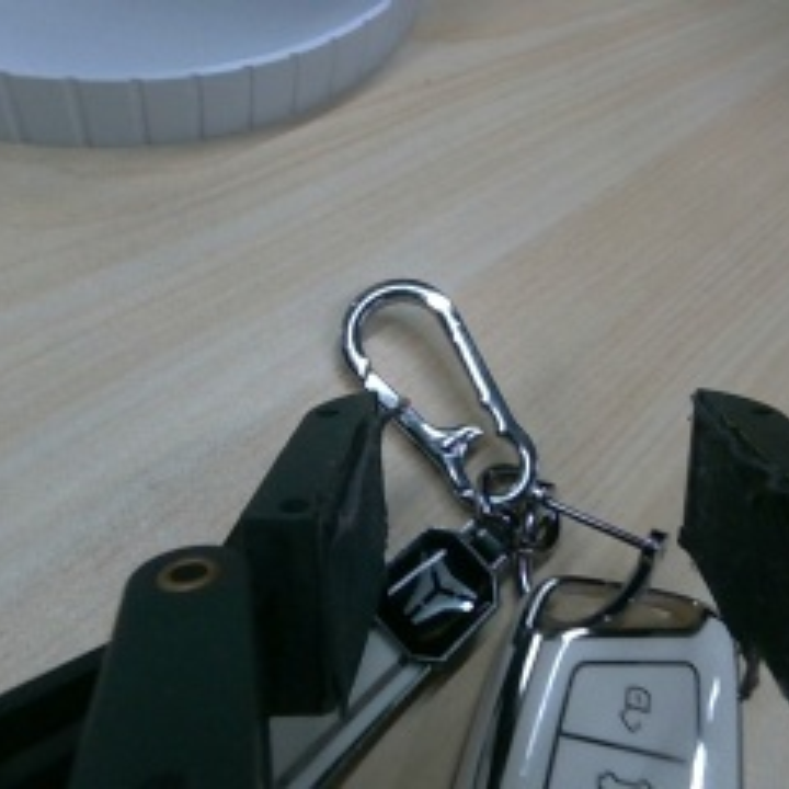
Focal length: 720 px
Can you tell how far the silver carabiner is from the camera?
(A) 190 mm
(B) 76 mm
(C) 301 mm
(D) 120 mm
(D) 120 mm

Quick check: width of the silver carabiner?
18 mm

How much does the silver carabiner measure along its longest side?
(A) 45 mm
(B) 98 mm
(A) 45 mm

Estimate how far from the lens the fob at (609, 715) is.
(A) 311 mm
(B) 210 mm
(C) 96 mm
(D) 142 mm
(C) 96 mm

